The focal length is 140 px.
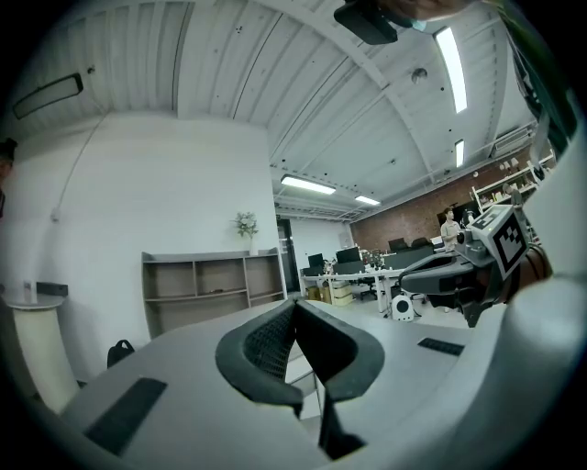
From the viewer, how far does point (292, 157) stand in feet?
8.442

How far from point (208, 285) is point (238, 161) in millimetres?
1232

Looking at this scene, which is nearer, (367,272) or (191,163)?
(191,163)

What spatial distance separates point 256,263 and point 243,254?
0.133 meters

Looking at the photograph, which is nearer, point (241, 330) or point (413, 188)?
point (241, 330)

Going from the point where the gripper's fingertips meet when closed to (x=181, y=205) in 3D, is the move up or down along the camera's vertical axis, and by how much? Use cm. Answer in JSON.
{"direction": "up", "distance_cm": 28.7}

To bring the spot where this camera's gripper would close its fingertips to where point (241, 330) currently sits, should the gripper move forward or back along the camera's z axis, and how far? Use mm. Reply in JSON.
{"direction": "back", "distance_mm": 49}

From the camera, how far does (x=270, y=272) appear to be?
46.50 inches

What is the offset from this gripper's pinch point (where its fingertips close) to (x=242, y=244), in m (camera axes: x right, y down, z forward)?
(-0.453, 0.035, 1.016)

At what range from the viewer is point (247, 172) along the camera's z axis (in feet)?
4.401

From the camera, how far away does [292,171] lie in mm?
3009

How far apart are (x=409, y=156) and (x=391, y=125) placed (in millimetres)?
1526

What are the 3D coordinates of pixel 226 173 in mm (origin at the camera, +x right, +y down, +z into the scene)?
(-672, -586, 1204)

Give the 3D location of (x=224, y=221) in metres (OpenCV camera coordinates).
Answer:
(-0.598, -0.106, 1.090)

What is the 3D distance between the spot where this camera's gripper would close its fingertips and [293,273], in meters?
4.998

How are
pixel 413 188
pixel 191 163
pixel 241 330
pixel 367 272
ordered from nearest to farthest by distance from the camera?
pixel 241 330 → pixel 191 163 → pixel 367 272 → pixel 413 188

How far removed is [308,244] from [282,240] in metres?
1.098

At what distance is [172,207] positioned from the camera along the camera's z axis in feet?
2.881

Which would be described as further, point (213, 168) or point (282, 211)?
point (282, 211)

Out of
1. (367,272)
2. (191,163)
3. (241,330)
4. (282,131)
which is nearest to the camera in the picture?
(241,330)

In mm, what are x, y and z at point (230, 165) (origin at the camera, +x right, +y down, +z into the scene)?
(-657, -698, 1252)

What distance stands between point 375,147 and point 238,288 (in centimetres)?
352.1

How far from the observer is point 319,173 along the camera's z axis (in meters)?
3.303

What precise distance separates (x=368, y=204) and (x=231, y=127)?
5.965 meters

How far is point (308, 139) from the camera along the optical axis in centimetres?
218.3

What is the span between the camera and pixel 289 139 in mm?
2076

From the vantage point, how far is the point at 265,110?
1.493 m
